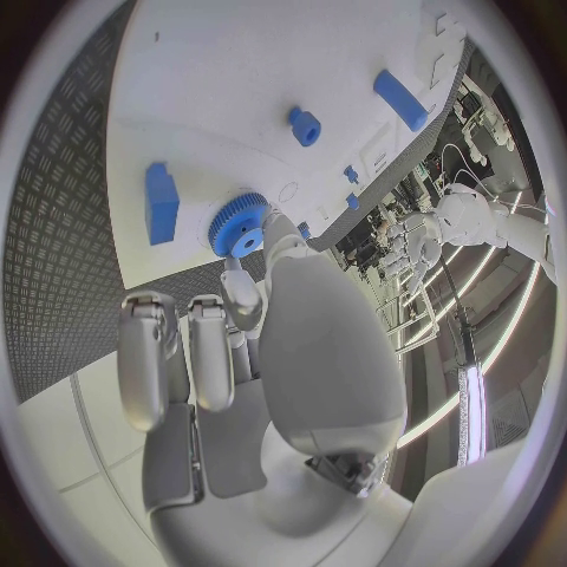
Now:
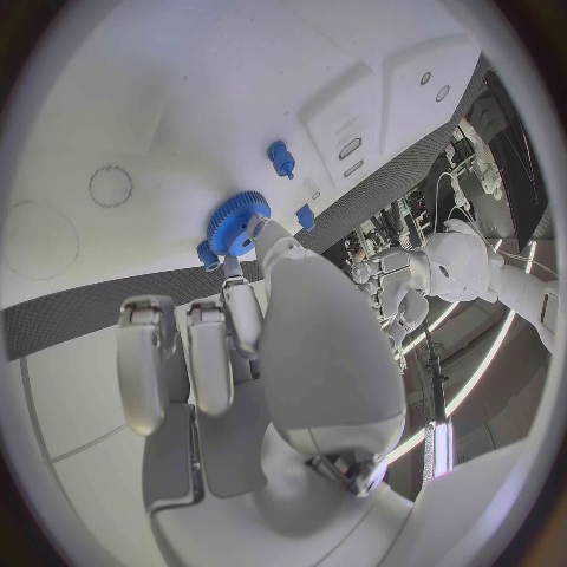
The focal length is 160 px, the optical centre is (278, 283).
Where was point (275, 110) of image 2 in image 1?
[352, 154]
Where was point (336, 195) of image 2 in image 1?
[368, 183]
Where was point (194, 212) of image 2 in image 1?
[306, 204]
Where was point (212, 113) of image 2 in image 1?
[332, 160]
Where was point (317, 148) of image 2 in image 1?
[364, 164]
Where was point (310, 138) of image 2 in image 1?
[361, 160]
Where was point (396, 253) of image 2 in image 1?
[414, 216]
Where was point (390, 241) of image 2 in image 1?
[411, 208]
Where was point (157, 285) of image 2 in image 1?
[257, 261]
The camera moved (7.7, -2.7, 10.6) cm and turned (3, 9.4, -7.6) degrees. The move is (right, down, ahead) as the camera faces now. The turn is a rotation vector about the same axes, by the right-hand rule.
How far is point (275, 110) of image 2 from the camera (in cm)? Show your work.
In image 1: (352, 154)
Lens distortion: too large to triangulate
Estimated depth ≈ 6.8 cm
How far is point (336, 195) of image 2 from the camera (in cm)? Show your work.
In image 1: (368, 183)
Lens distortion: too large to triangulate
Estimated depth ≈ 20.9 cm
